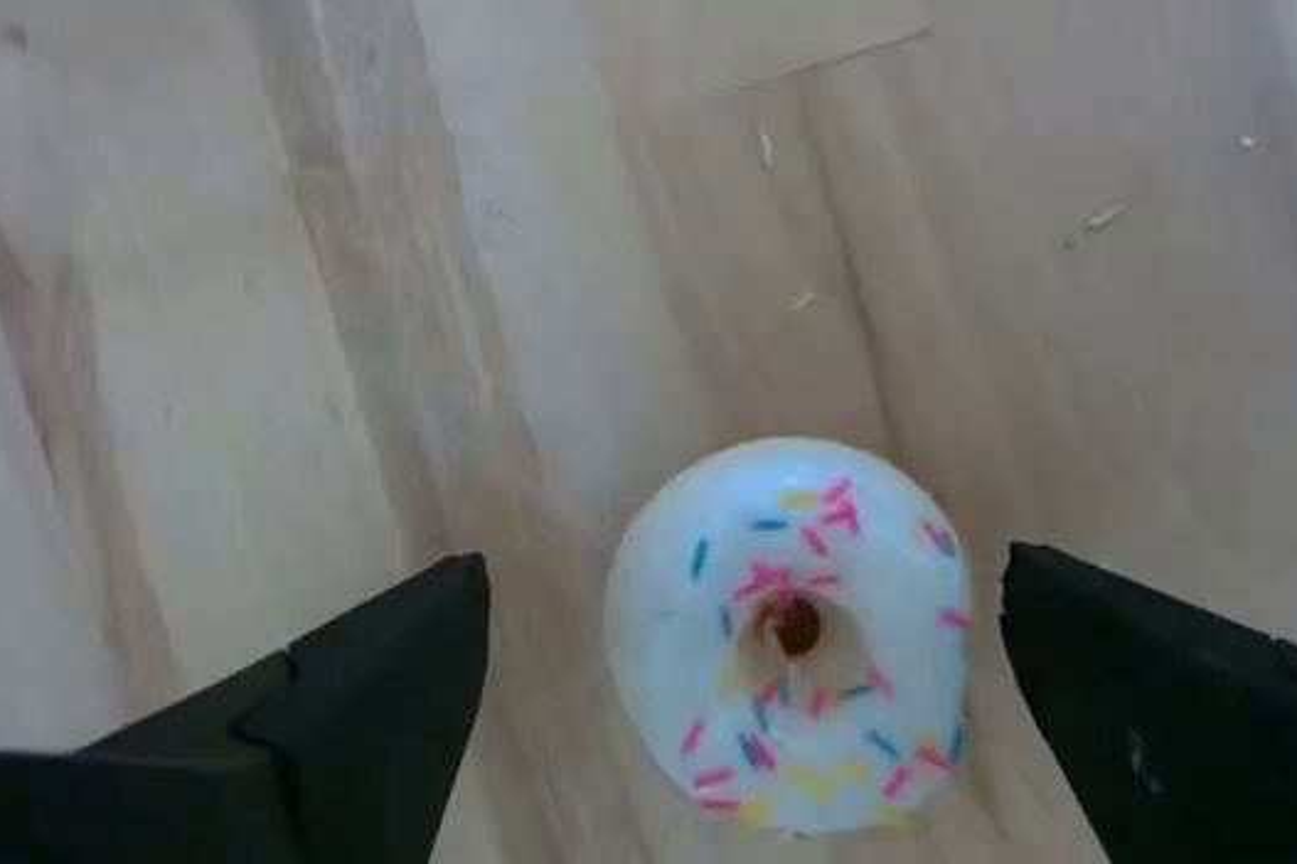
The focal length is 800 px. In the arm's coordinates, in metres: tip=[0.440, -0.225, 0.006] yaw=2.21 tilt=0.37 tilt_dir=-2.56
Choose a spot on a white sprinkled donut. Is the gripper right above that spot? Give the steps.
White sprinkled donut: pixel (801, 636)
Where the gripper would land: (739, 568)
Offset right in the image ≈ 0.008 m
Offset up in the image ≈ -0.009 m
Image right, in the arm's axes = (cos(yaw), sin(yaw)) = (cos(2.21), sin(2.21)) = (-0.597, 0.803)
Image up, in the arm's axes = (-sin(yaw), cos(yaw)) = (-0.803, -0.597)
Move = offset right × image right + offset up × image up = 0.008 × (-0.597, 0.803) + (-0.009) × (-0.803, -0.597) = (0.002, 0.012) m
New position = tip + move = (0.440, -0.225) + (0.002, 0.012) = (0.442, -0.213) m
Distance to move = √(0.002² + 0.012²) = 0.012 m
Lined up (within 0.02 m)? 0.012 < 0.02, so yes
